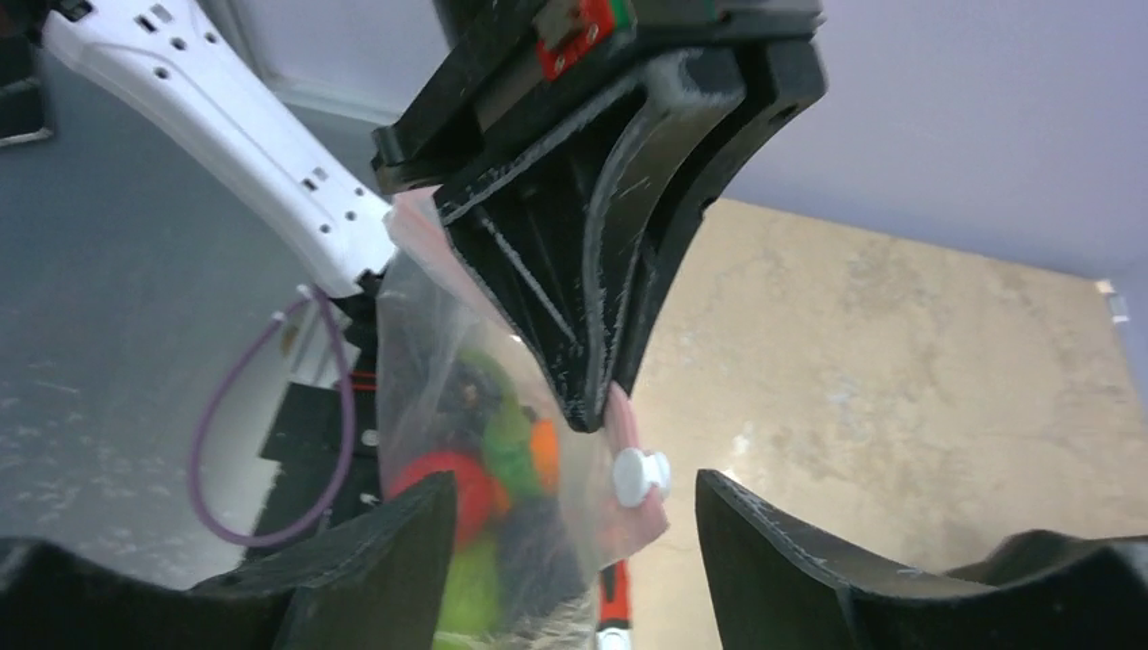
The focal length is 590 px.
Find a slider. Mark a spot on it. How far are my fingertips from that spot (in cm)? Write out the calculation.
Where the fingertips would meet: at (575, 477), depth ≈ 14.6 cm
Slider: at (639, 477), depth ≈ 15.5 cm
Ahead = object depth - fingertip depth = 15.5 - 14.6 = 0.9 cm
Right of the fingertips ≈ 1.7 cm
Down from the fingertips ≈ 0.2 cm
Total distance = sqrt(ahead^2 + right^2 + down^2) = sqrt(0.9^2 + 1.7^2 + 0.2^2) = 1.9 cm
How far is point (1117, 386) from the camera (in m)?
0.630
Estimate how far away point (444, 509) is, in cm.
12.9
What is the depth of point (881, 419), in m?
0.566
